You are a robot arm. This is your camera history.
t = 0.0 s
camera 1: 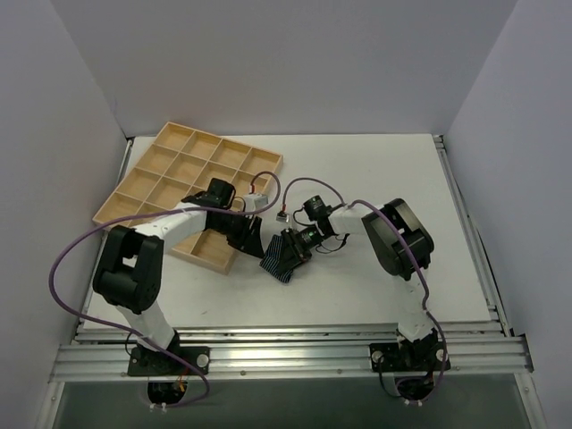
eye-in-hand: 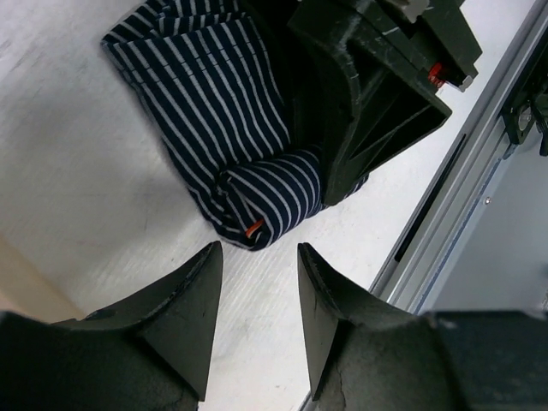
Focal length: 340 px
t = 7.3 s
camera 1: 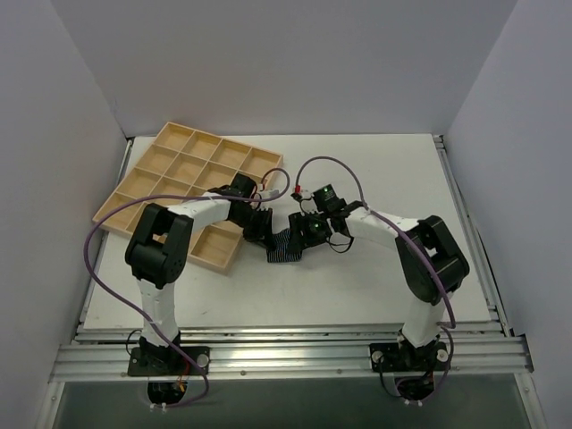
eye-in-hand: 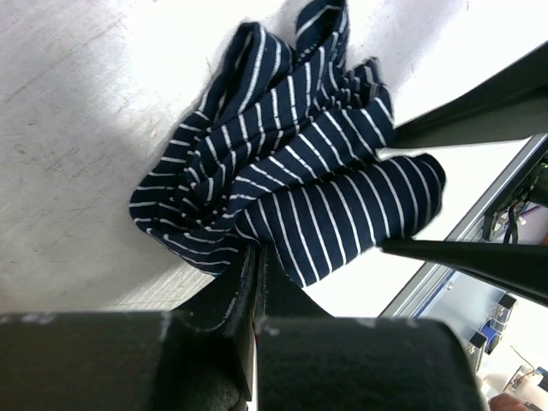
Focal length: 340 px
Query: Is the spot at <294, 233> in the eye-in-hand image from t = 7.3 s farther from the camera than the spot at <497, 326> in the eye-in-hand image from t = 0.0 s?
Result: Yes
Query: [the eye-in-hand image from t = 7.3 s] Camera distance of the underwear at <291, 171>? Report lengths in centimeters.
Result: 13.4
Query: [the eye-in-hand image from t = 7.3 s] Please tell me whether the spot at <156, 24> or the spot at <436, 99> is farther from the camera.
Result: spot at <436, 99>
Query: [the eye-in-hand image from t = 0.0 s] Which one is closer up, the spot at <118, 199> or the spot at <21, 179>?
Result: spot at <21, 179>
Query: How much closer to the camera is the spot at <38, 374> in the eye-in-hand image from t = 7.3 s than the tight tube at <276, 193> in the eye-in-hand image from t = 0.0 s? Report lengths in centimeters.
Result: 13.5
